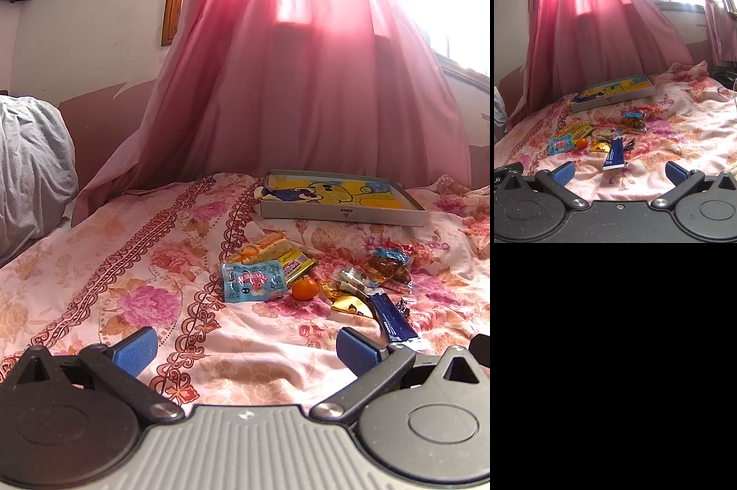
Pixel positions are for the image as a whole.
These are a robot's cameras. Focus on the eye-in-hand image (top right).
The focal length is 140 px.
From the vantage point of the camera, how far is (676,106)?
47.2 cm

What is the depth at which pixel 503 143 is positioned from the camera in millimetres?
508

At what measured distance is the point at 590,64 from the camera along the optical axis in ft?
2.821

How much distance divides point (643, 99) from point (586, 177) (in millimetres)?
358

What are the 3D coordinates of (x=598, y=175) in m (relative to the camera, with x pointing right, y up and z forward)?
(-0.040, -0.125, 0.310)

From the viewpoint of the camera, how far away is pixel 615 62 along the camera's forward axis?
83.1cm

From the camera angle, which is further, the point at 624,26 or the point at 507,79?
the point at 507,79

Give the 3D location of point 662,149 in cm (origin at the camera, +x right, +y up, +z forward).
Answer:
(12.1, -7.1, 34.0)

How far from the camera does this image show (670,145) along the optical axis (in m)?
0.336

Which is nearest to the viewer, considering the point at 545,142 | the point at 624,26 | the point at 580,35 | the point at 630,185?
the point at 630,185

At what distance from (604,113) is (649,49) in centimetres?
55.7

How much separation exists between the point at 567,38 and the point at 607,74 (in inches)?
14.24

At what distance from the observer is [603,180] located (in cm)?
29.2

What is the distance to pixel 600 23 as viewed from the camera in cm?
69.4

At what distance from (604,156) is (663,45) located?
637 millimetres

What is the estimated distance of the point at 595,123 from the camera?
1.717 ft

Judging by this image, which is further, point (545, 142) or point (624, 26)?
point (624, 26)

